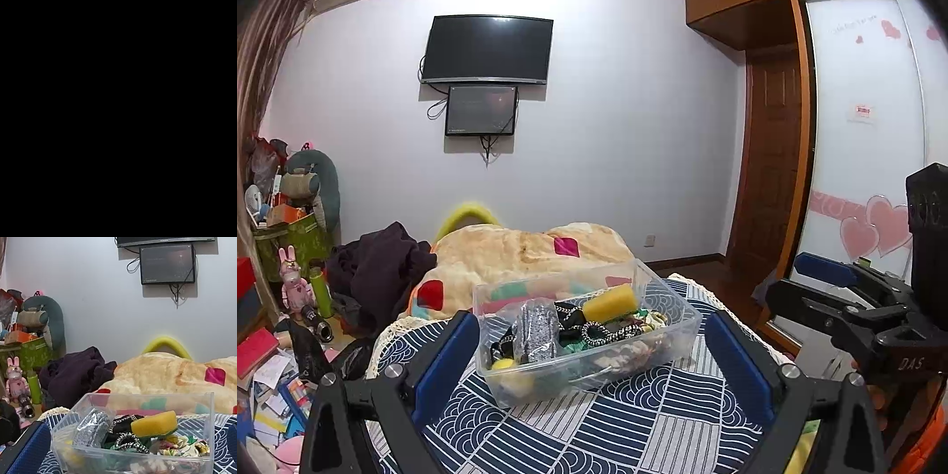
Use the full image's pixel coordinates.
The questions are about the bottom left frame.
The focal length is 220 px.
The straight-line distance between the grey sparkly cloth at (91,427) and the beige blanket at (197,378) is 600 millimetres.
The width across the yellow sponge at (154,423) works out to 31 millimetres.
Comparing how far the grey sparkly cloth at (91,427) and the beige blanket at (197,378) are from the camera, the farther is the beige blanket.
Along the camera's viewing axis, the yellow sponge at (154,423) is 300 millimetres out.
